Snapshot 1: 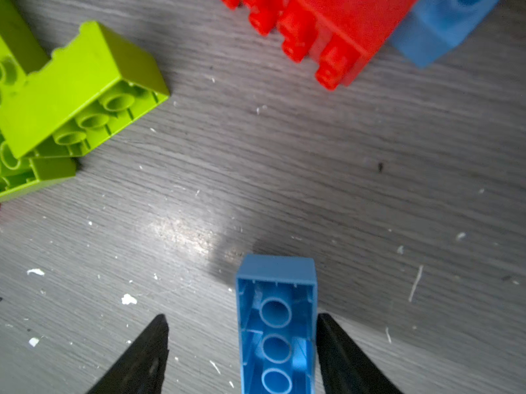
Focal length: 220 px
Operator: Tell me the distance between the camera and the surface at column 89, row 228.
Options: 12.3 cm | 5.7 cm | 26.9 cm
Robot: 12.3 cm
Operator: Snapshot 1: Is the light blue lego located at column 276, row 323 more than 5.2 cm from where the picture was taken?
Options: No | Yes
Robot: Yes
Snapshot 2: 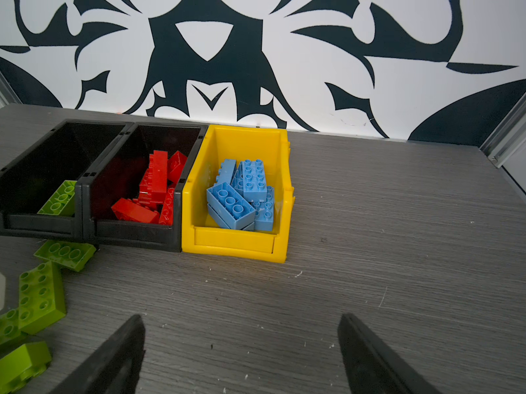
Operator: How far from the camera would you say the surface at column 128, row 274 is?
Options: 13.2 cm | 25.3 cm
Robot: 25.3 cm
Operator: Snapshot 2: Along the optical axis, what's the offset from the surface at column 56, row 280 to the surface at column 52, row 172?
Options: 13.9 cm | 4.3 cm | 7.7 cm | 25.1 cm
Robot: 7.7 cm
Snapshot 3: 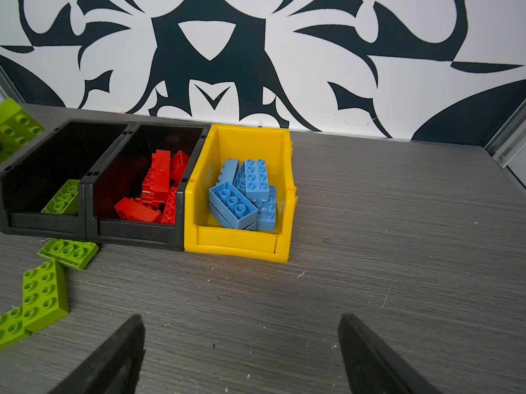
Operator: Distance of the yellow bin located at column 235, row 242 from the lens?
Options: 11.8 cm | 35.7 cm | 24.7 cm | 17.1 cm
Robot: 24.7 cm
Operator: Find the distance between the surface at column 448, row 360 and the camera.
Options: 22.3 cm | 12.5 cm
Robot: 22.3 cm
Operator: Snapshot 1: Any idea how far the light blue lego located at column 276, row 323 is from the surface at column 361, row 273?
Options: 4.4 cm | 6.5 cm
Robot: 4.4 cm
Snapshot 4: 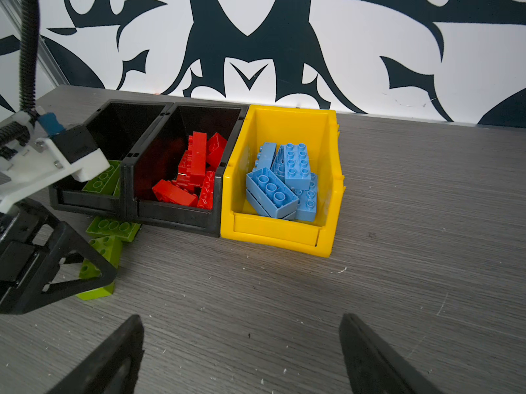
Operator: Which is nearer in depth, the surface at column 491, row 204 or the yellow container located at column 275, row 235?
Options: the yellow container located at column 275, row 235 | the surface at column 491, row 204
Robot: the yellow container located at column 275, row 235
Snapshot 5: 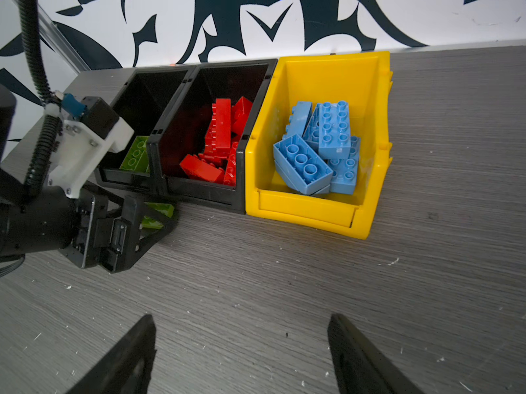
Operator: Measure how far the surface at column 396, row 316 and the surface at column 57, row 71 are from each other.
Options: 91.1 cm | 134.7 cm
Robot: 91.1 cm
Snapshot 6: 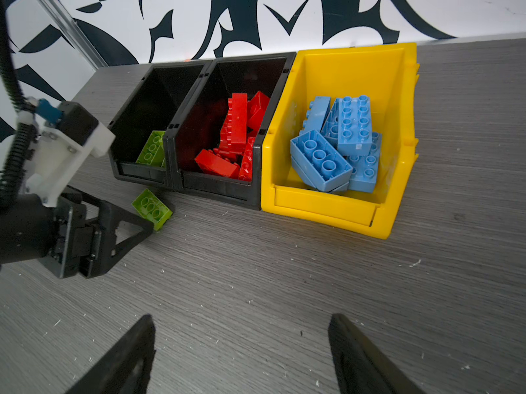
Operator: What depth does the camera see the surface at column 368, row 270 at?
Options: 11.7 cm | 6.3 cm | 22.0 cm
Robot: 22.0 cm
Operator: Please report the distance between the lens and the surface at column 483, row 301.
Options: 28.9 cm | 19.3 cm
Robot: 19.3 cm
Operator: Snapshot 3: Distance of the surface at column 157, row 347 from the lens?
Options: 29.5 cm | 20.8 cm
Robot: 20.8 cm
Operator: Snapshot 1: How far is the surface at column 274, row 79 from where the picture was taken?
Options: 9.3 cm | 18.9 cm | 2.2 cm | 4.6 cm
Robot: 9.3 cm
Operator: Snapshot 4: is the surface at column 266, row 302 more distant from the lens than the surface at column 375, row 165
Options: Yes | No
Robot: No
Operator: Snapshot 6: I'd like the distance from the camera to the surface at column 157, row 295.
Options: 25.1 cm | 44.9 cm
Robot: 25.1 cm
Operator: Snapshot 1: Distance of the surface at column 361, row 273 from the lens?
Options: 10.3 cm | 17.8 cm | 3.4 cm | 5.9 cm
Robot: 10.3 cm
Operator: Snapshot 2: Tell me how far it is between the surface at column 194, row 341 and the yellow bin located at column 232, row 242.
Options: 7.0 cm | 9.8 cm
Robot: 9.8 cm
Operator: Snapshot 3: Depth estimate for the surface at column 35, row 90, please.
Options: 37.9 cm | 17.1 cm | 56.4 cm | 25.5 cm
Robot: 56.4 cm
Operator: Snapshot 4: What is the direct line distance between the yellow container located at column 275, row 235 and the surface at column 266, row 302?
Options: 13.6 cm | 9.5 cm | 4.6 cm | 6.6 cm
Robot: 6.6 cm
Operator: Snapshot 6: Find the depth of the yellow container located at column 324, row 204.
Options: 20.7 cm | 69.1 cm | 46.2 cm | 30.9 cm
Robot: 20.7 cm
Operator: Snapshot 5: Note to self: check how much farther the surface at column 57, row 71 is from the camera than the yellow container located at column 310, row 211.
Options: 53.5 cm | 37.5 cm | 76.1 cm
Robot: 37.5 cm
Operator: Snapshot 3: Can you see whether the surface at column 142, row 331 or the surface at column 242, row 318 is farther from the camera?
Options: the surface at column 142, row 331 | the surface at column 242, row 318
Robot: the surface at column 242, row 318
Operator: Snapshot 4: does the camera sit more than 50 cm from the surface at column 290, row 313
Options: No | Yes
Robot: No
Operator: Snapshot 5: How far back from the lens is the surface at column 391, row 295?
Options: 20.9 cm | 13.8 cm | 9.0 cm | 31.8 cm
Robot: 20.9 cm
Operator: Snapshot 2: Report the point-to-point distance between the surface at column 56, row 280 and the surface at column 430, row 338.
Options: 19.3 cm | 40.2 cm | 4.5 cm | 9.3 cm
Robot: 40.2 cm
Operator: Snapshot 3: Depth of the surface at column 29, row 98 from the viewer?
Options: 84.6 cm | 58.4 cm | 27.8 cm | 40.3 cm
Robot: 58.4 cm
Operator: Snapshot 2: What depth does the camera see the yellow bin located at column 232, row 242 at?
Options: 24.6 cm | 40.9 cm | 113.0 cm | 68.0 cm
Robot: 24.6 cm
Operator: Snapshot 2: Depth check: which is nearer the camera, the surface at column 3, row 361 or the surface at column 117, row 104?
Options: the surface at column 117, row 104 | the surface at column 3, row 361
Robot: the surface at column 3, row 361
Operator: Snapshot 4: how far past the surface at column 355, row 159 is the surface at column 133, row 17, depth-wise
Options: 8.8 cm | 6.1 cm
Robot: 8.8 cm
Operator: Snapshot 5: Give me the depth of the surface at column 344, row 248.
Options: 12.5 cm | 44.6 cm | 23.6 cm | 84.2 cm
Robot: 23.6 cm
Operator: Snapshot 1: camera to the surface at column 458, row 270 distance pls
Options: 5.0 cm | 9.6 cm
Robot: 9.6 cm
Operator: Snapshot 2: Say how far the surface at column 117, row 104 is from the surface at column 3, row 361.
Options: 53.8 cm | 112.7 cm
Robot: 53.8 cm
